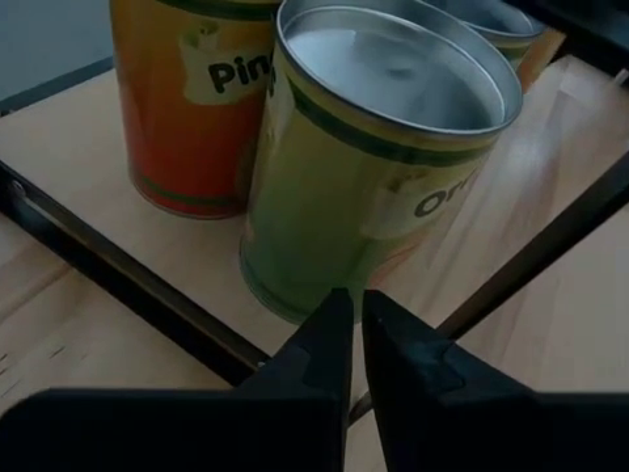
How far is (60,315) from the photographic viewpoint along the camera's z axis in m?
0.19

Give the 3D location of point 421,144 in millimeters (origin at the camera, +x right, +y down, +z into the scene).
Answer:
(24, -20, 94)

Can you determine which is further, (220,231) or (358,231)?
(220,231)

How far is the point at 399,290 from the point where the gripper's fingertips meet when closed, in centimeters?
13.6

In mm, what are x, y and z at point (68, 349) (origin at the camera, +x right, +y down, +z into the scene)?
(-105, 48, 182)

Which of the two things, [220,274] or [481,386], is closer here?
[481,386]

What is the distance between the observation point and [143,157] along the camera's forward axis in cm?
16.9

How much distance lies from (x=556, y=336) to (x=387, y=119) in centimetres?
22.0

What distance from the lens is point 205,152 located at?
0.16 m

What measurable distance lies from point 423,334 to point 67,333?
0.552 ft

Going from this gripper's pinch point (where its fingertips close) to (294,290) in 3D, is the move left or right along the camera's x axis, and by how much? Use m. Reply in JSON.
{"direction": "left", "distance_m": 0.020}

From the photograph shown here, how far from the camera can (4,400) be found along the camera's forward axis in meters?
0.17

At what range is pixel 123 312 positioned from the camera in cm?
19.7

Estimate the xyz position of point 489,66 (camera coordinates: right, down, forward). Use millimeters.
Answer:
(49, -47, 117)

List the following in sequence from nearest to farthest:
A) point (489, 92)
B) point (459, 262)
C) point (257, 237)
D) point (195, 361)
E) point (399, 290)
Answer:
point (489, 92), point (257, 237), point (195, 361), point (399, 290), point (459, 262)

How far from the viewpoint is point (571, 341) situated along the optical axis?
0.25 meters

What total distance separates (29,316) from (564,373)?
272 mm

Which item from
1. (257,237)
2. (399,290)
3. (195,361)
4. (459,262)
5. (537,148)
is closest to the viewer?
(257,237)

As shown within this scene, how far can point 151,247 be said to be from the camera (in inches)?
6.61

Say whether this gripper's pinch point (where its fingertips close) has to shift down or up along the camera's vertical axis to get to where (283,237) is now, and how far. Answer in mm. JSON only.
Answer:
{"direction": "up", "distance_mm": 20}

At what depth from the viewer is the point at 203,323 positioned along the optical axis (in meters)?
0.17

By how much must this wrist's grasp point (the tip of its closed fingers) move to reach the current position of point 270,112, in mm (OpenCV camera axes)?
(-25, -53, 4)

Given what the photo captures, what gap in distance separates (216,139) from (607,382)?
25.0 cm

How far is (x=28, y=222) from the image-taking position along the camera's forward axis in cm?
20.7

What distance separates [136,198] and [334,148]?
0.11 meters

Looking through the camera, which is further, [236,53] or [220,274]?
[220,274]

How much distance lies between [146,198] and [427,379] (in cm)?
15.3
